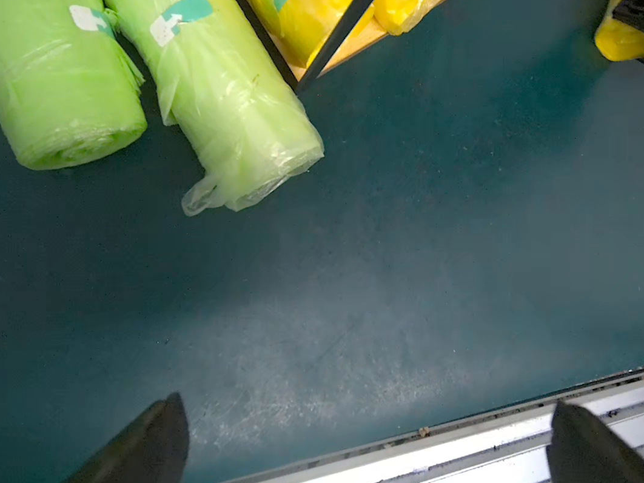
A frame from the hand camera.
If the camera rolled a half turn around its lens axis, which side of the image would the green roll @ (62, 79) be on, left or right? Answer in JSON.
Answer:
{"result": "right"}
If air were blown at the green roll from the photo's middle outward, which way would the green roll be pushed, right or left? Answer in JSON.
Answer:
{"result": "left"}
